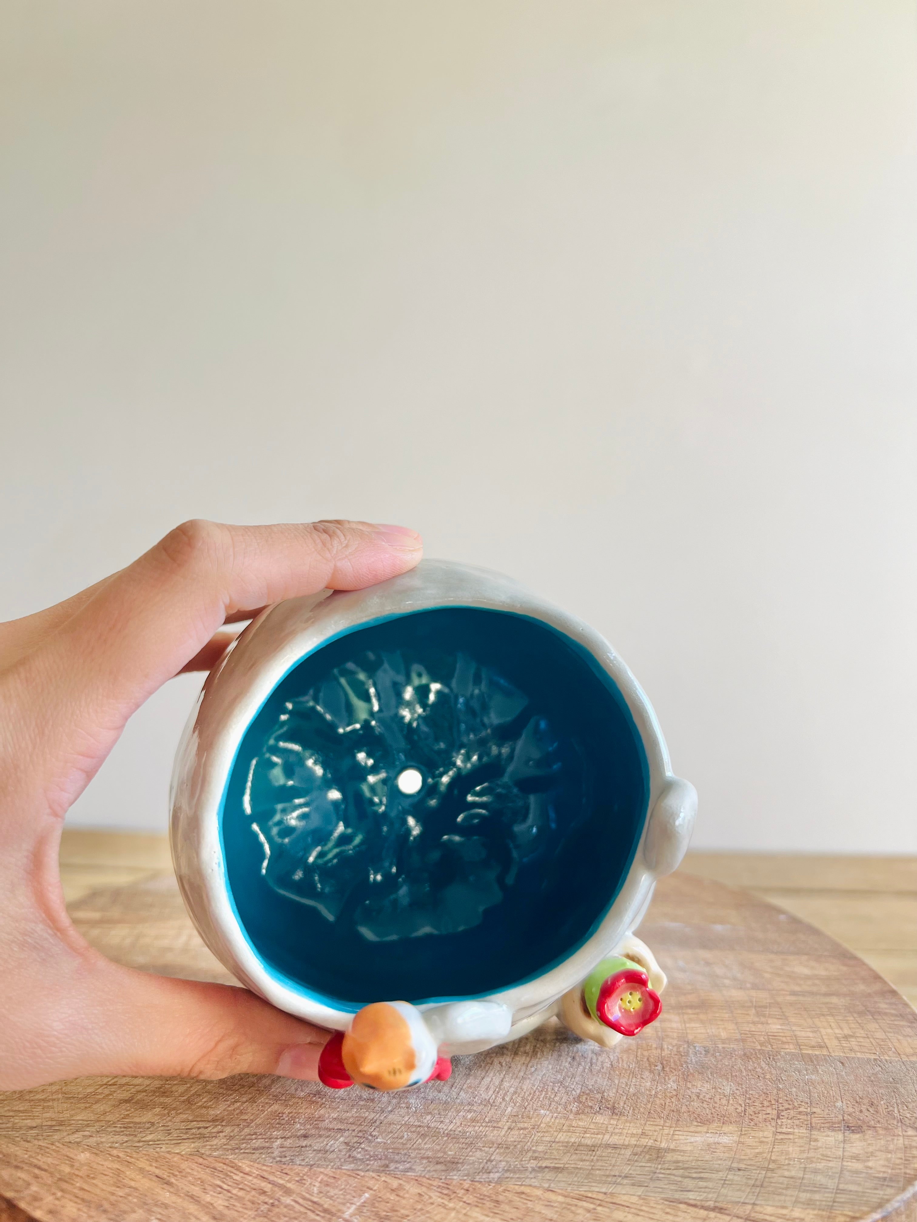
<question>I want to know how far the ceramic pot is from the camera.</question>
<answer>Estimated at 33.2 cm.</answer>
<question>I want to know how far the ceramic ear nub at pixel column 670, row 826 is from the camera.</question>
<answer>Estimated at 30.2 cm.</answer>
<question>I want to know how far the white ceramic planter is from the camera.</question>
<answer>Estimated at 29.9 cm.</answer>
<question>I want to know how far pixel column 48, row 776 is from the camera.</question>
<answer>Estimated at 28.8 cm.</answer>
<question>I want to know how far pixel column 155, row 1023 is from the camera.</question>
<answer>Estimated at 30.7 cm.</answer>
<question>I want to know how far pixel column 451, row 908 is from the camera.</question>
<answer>Estimated at 32.9 cm.</answer>
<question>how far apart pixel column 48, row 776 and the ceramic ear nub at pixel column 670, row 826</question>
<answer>Around 12.7 cm.</answer>
